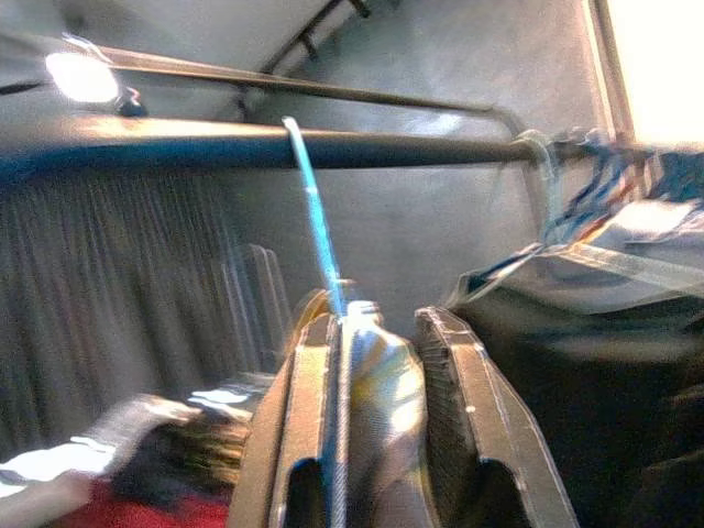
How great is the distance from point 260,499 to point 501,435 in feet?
0.122

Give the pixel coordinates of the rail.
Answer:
[330,146]

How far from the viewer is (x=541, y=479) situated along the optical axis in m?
0.064

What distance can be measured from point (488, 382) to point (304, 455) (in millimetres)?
34

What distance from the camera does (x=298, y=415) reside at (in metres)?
0.072

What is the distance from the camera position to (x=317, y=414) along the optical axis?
0.238 ft

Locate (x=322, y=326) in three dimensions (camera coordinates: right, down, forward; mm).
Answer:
(-7, 12, 92)

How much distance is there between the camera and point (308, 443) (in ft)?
0.224

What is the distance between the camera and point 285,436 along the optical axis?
0.227 feet

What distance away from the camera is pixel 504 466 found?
65 millimetres

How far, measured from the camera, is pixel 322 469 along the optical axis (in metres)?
0.067

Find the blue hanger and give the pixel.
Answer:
(314, 213)

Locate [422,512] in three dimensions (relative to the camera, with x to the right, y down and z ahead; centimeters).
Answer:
(1.2, 4.7, 8.6)

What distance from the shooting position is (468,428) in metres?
0.071
